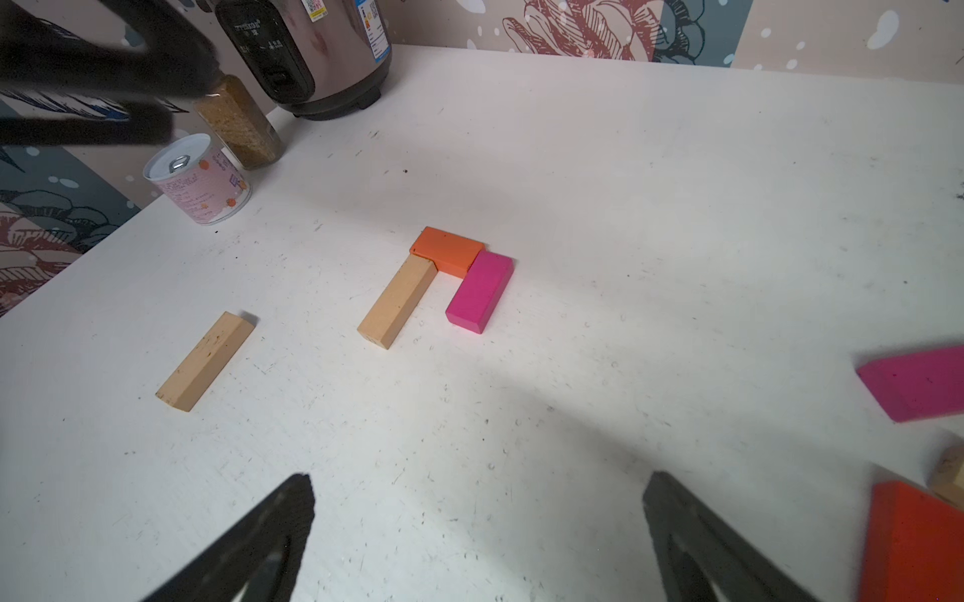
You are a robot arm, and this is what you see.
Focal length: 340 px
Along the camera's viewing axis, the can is 0.35 m out.
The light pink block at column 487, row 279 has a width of 0.03 m.
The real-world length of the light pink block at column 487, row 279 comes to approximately 0.06 m.
